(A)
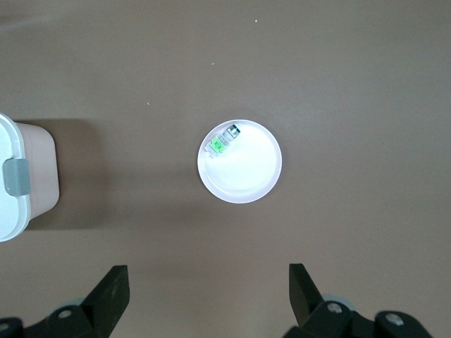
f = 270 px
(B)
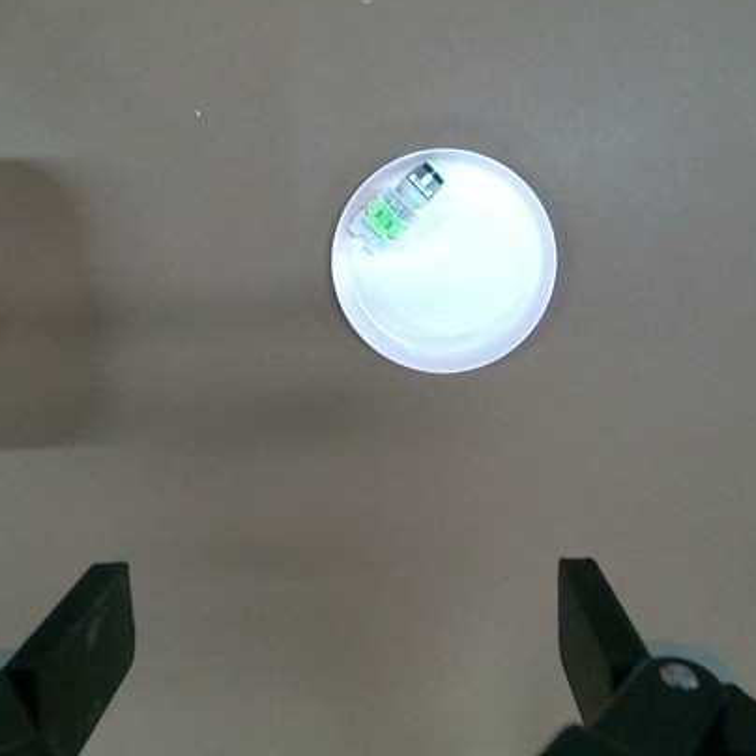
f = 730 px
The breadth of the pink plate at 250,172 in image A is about 18.5 centimetres.
